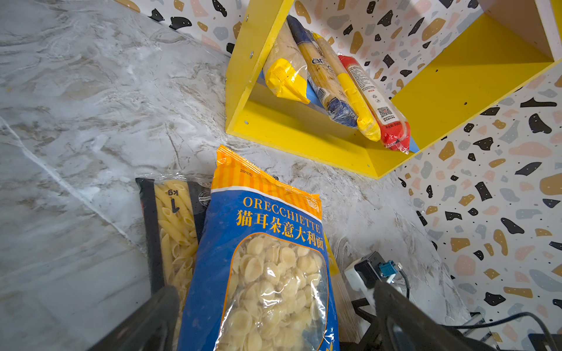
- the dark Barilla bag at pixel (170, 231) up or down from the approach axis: down
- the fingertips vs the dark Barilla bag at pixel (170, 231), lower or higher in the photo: lower
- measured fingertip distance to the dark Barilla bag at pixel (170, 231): 7.0 inches
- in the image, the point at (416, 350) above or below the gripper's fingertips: below
